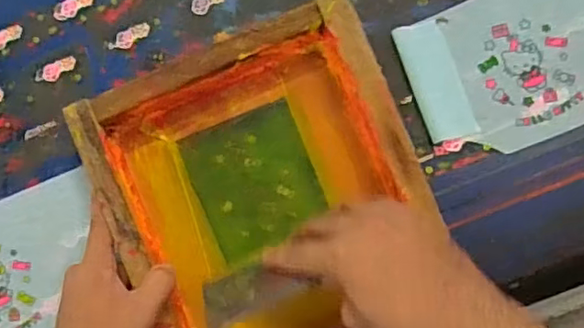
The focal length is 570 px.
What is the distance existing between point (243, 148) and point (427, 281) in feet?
0.759

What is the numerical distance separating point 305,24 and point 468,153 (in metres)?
0.178

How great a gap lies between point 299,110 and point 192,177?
0.113 meters

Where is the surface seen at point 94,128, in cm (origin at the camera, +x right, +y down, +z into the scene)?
(-16.7, -3.0, 47.0)

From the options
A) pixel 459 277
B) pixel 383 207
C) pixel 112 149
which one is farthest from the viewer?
pixel 112 149

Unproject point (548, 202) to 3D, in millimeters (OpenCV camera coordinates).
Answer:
(215, 34, 515)

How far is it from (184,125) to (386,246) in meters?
0.239

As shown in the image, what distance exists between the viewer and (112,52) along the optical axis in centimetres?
53.0

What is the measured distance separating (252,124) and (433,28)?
0.583 feet

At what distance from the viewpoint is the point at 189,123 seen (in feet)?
1.686

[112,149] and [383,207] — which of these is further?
[112,149]

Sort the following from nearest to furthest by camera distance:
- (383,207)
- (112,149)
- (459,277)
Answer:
(459,277) < (383,207) < (112,149)

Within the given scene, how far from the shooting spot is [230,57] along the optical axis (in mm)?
483

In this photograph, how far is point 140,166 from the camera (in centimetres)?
50.9

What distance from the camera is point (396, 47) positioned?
0.523m

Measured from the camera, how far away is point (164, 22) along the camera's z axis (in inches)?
21.08

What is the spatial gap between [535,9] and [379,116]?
0.176 meters

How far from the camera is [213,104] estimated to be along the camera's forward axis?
0.515 metres

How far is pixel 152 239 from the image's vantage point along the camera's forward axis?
0.485 meters

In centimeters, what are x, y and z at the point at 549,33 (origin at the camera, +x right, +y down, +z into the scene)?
(21.6, -11.0, 52.8)

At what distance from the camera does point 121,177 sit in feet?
1.564

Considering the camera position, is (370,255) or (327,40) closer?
(370,255)

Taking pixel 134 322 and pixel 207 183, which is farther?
pixel 207 183
